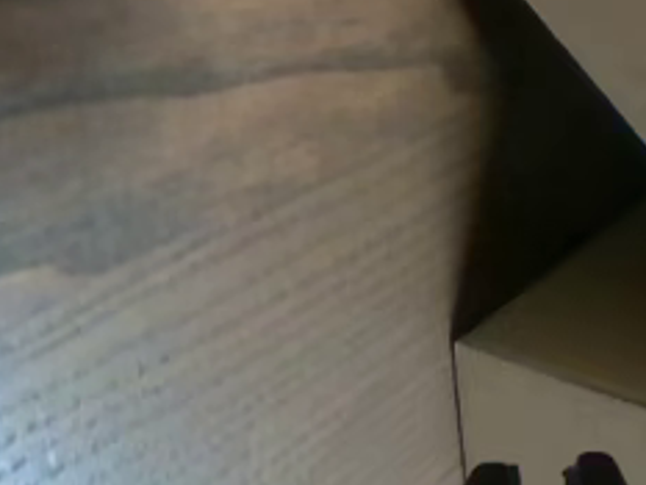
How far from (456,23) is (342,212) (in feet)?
0.149

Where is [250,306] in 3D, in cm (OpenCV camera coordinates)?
(-1.1, 1.0, 15.5)

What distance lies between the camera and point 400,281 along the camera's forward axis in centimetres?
18.2

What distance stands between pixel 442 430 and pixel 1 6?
0.130 m

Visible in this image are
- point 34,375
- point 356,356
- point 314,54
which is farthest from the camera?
point 356,356

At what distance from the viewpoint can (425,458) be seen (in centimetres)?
20.2

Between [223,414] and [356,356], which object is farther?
[356,356]

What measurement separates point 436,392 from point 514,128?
61 millimetres

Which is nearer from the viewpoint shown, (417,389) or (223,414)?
(223,414)

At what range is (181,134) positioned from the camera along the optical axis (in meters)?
0.137

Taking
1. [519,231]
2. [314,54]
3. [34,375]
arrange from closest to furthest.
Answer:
1. [34,375]
2. [314,54]
3. [519,231]

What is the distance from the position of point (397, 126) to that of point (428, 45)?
1.7 centimetres

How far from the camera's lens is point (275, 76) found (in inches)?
5.80

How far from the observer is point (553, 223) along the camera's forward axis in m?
0.221

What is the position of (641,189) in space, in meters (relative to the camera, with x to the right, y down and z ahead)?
(0.095, -0.015, 0.256)

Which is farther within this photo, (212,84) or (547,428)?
(547,428)

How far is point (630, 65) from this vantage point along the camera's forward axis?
0.141 m

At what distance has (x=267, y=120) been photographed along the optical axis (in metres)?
0.148

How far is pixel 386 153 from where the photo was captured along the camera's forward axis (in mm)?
171

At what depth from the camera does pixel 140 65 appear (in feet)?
0.427

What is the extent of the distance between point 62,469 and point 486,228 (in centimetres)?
10.2

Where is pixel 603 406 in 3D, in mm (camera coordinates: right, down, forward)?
(56, 33, 174)
